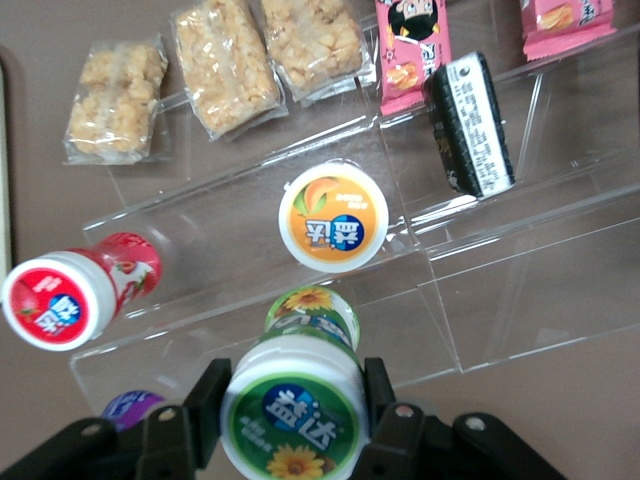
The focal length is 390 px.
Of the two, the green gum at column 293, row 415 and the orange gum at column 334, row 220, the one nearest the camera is the green gum.
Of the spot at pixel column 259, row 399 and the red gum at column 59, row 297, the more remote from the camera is the red gum at column 59, row 297.
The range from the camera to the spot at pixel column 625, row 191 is 33.8 cm.
